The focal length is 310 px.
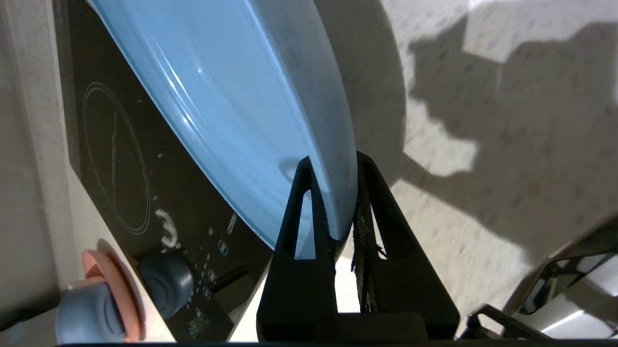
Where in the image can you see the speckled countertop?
(483,120)

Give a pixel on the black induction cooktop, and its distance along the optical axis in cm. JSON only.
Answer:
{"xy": [125, 169], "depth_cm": 42.7}

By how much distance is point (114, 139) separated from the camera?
1.385 ft

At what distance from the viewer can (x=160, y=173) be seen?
0.35 meters

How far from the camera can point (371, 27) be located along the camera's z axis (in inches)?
6.02

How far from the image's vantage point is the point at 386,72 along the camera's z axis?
15.2cm

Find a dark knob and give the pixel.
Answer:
(166, 282)

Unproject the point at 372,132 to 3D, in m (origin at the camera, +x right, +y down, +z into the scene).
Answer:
(0.033, -0.025, 0.168)

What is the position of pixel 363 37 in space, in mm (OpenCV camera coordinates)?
(27, -70, 157)

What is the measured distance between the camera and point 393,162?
0.539 ft

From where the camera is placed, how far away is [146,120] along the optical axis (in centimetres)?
34.2

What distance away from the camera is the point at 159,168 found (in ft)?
1.15

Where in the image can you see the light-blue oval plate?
(241, 96)

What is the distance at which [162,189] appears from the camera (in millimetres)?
356
